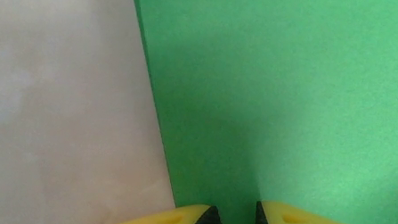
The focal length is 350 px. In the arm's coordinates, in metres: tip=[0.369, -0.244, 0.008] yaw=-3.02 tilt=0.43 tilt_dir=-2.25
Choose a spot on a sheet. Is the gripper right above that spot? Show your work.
Sheet: pixel (322, 50)
Spot straight below the gripper: (230, 217)
Error right in the image ≈ 0.023 m
Error up in the image ≈ 0.045 m
Image right, in the arm's axes = (cos(yaw), sin(yaw)) = (cos(-3.02), sin(-3.02)) = (-0.993, -0.121)
Image up, in the arm's axes = (-sin(yaw), cos(yaw)) = (0.121, -0.993)
Move = error right × image right + error up × image up = 0.023 × (-0.993, -0.121) + 0.045 × (0.121, -0.993) = (-0.017, -0.047) m
Target = tip + move = (0.369, -0.244) + (-0.017, -0.047) = (0.352, -0.291) m
Length of the move = √((-0.017)² + (-0.047)²) = 0.050 m
Lined up (within 0.02 m)? 0.050 ≥ 0.02, so no
